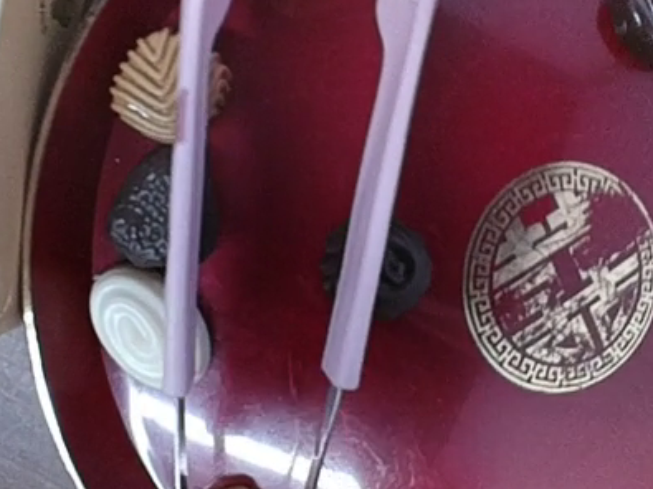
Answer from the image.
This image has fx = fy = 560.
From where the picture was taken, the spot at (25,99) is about 12.0 centimeters away.
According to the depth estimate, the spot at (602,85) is 15.7 centimeters from the camera.
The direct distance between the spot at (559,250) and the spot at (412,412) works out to 6.5 centimeters.
